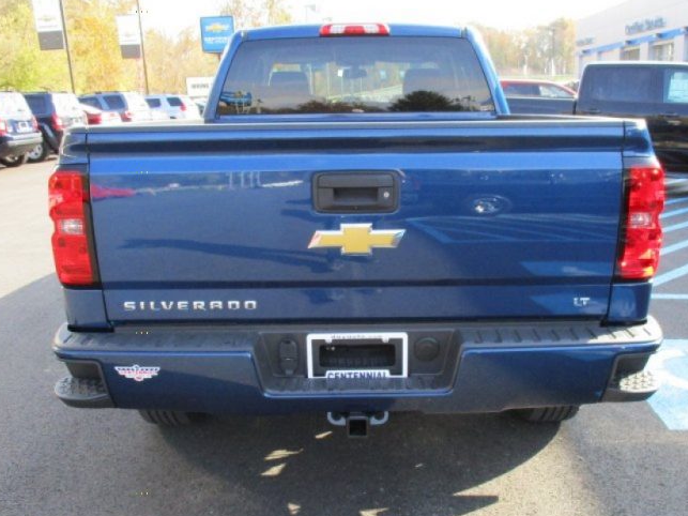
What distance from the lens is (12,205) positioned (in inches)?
471

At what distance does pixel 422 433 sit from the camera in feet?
11.9

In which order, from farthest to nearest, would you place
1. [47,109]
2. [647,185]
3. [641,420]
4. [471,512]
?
[47,109] → [641,420] → [471,512] → [647,185]

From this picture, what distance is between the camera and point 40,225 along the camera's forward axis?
10033 millimetres

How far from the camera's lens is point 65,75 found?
41.7 metres

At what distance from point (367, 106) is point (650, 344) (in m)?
2.33

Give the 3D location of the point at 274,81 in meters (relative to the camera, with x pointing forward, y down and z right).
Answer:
(4.26, -1.07, -0.42)

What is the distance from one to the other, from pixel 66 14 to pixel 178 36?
1778 centimetres

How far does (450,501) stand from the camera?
3.01 metres

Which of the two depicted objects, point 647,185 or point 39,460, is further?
point 39,460

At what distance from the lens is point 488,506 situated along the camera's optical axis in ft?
9.73

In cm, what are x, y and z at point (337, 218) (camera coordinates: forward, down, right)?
(249, -14, -2)

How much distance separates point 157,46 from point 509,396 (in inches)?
2659

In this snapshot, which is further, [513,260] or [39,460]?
[39,460]

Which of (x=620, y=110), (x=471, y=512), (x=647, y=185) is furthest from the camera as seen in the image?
(x=620, y=110)

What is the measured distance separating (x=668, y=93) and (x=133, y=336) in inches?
404

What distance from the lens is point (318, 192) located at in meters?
2.49

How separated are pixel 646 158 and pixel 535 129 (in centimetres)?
41

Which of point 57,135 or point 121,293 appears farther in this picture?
point 57,135

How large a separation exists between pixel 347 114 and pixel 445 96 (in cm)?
62

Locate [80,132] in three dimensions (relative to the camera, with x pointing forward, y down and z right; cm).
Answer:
(257, -46, -97)

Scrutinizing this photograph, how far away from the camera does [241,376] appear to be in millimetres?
2566

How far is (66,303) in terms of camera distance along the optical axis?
268 centimetres
